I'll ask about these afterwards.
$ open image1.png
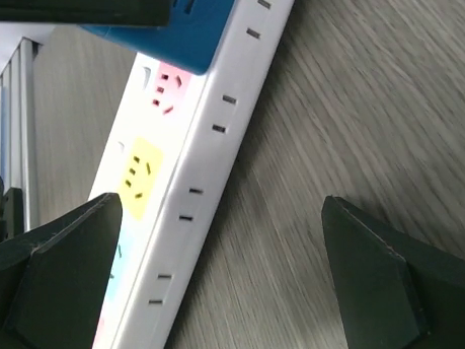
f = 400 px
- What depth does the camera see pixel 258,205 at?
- approx. 7 in
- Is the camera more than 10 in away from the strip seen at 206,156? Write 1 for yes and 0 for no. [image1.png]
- 0
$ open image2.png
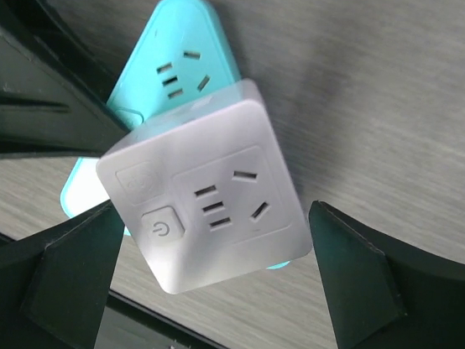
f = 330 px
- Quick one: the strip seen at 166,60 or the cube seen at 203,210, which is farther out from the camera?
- the strip
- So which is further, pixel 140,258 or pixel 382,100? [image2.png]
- pixel 140,258
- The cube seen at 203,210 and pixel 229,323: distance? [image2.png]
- approx. 6 in
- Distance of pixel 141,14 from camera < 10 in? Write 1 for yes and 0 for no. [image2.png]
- 1
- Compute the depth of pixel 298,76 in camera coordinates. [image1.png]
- approx. 7 in
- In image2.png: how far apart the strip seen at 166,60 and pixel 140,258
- approx. 6 in
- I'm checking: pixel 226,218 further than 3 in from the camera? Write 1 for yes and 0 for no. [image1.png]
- 1
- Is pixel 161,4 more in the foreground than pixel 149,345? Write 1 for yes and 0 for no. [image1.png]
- 1
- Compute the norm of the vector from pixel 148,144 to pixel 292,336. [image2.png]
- approx. 8 in
